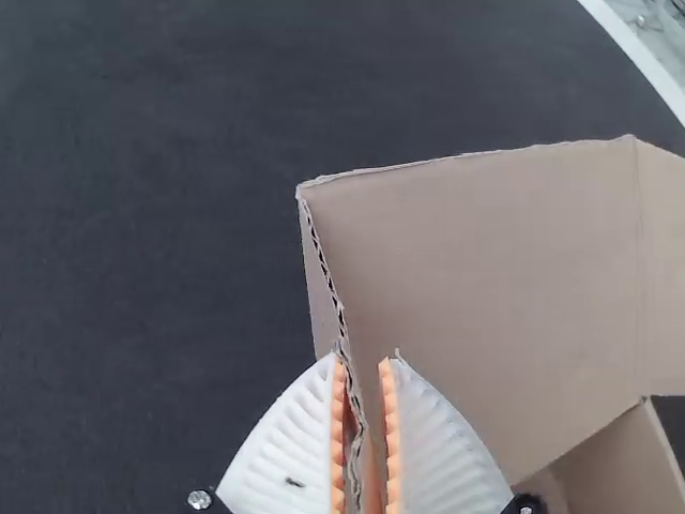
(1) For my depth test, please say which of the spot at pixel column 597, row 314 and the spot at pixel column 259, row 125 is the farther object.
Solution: The spot at pixel column 259, row 125, by depth.
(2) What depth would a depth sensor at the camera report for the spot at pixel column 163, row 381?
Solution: Close to 26.8 cm.
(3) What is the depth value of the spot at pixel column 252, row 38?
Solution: The depth is 41.3 cm.
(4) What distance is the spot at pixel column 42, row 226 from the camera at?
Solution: Somewhere near 28.2 cm.
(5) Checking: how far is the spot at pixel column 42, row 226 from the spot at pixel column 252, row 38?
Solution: Just about 22.1 cm.
